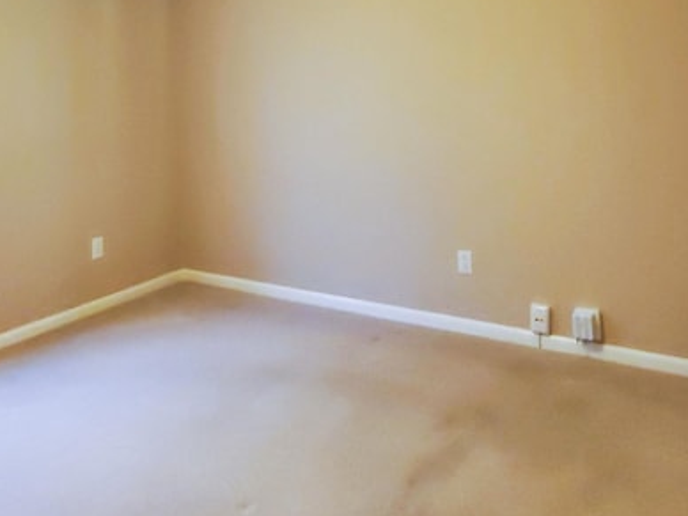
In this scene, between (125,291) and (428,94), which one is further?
(125,291)

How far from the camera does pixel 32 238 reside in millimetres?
3823

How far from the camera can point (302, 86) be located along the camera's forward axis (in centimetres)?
407

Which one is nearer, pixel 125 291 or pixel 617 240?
pixel 617 240

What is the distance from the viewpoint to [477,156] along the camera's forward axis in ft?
11.6

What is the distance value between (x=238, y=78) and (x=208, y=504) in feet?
8.84

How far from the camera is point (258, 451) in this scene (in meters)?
2.63

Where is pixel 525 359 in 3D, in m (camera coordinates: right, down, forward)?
(0.83, 0.46, 3.41)

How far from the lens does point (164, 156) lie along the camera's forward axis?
4590mm

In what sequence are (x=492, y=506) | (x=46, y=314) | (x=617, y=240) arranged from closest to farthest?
(x=492, y=506), (x=617, y=240), (x=46, y=314)

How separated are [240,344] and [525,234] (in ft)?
4.85

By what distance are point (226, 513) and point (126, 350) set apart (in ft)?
5.12

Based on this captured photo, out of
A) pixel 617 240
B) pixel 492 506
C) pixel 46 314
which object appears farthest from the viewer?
pixel 46 314

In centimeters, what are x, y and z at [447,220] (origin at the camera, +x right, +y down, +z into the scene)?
(52, -19, 371)

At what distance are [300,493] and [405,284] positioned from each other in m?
1.74

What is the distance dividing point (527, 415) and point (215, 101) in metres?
2.66

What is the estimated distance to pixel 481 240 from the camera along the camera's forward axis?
3626mm

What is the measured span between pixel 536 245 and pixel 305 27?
173 centimetres

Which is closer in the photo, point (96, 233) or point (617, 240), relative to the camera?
point (617, 240)

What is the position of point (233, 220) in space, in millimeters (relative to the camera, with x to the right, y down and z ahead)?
(-673, -231, 4520)

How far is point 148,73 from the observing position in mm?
4405

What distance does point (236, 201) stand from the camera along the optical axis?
4.48 m

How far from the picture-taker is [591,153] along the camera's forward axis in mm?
3241
